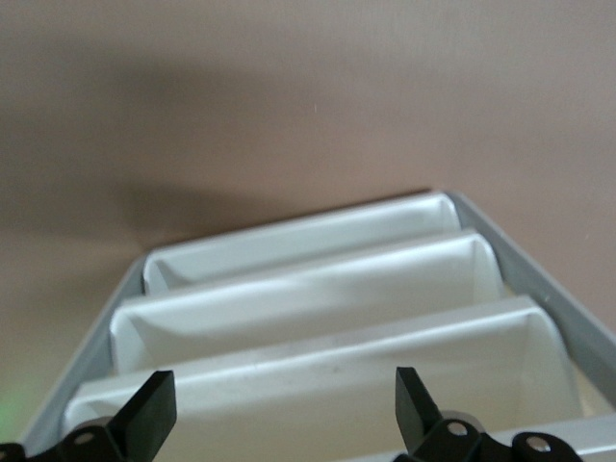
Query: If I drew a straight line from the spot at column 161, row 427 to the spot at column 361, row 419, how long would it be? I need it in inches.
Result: 4.9 inches
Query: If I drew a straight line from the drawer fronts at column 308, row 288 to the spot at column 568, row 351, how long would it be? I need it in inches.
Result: 5.8 inches
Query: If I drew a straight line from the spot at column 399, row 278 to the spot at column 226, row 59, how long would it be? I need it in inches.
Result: 7.5 inches
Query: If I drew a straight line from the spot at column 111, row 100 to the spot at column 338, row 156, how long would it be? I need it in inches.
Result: 6.7 inches
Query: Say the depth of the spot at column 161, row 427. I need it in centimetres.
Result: 13.6 centimetres
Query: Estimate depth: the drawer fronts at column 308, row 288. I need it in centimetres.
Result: 25.3 centimetres
